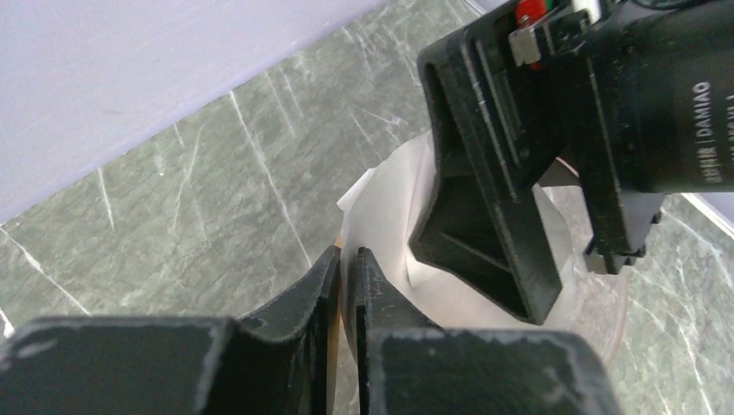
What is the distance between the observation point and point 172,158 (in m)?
0.372

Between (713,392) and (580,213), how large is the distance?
0.673ft

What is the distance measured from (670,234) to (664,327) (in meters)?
0.107

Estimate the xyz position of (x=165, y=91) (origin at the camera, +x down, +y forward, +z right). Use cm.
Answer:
(-11.5, 35.8, -19.3)

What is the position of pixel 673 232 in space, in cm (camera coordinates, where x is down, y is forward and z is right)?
(2.5, 41.8, 34.9)

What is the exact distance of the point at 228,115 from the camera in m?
0.397

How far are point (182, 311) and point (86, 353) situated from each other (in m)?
0.330

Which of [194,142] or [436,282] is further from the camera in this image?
[194,142]

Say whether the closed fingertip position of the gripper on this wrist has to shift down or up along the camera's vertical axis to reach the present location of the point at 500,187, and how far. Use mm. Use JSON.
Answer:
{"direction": "up", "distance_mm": 24}

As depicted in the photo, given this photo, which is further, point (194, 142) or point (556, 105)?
point (194, 142)

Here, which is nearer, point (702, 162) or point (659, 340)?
point (702, 162)

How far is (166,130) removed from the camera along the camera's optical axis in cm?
38.1

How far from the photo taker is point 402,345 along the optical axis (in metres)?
0.033

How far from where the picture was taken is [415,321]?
0.078 metres

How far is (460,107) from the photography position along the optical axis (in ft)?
0.329

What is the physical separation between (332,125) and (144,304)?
0.821 feet

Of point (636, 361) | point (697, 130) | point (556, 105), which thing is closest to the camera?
point (697, 130)

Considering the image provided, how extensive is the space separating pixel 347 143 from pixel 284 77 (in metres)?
0.109

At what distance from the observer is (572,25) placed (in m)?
0.094

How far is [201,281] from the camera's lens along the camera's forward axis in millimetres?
334

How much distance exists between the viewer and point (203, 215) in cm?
35.6

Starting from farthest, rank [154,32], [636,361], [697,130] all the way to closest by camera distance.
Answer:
[636,361] > [154,32] > [697,130]

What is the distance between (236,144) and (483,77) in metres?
0.335

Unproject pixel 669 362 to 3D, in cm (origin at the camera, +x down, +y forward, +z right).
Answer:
(15.1, 36.4, 29.9)

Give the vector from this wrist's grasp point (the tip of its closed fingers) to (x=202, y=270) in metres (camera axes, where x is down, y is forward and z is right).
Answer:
(0.037, 0.189, -0.143)

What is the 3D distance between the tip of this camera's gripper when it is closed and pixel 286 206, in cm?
23.3

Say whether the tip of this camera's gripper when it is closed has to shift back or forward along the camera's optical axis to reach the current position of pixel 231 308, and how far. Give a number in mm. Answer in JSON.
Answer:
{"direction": "forward", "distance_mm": 181}
